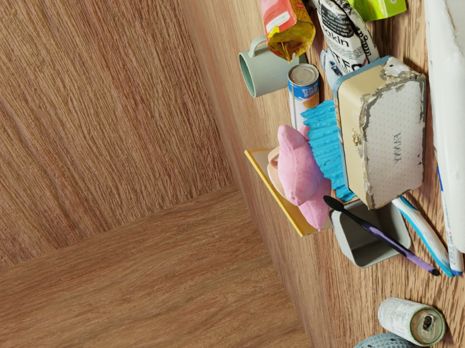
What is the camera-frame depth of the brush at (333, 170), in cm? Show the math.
Edge pixels: (317, 105), (451, 277)
Real size across the view ≈ 29.7 cm
Apparent size = √((451 − 317)² + (277 − 105)²) = 218 px
Focal length ≈ 520 px
Depth = focal length × real size / apparent size = 520 × 29.7 / 218 = 70.8 cm
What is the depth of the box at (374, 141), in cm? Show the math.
Edge pixels: (379, 58), (379, 208)
Real size across the view ≈ 17.1 cm
Apparent size = 208 − 58 = 150 px
Depth = focal length × real size / apparent size = 520 × 17.1 / 150 = 59.3 cm
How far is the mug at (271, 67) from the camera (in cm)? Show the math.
Edge pixels: (243, 77), (305, 56)
Real size across the view ≈ 11.7 cm
Apparent size = √((305 − 243)² + (77 − 56)²) = 65 px
Depth = focal length × real size / apparent size = 520 × 11.7 / 65 = 93.6 cm
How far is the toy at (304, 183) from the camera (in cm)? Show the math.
Edge pixels: (277, 131), (326, 219)
Real size across the view ≈ 15.6 cm
Apparent size = √((326 − 277)² + (219 − 131)²) = 101 px
Depth = focal length × real size / apparent size = 520 × 15.6 / 101 = 80.3 cm
